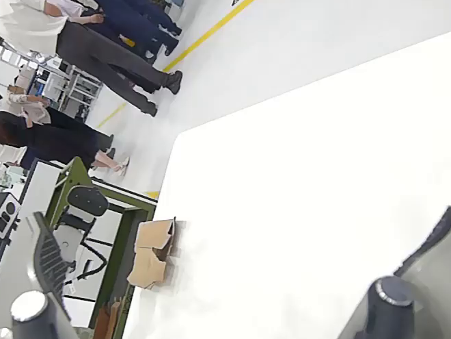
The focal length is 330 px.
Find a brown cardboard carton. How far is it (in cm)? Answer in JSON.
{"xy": [155, 237], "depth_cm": 67.2}
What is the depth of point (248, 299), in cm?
45.1
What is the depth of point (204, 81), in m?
2.37
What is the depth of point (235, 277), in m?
0.49
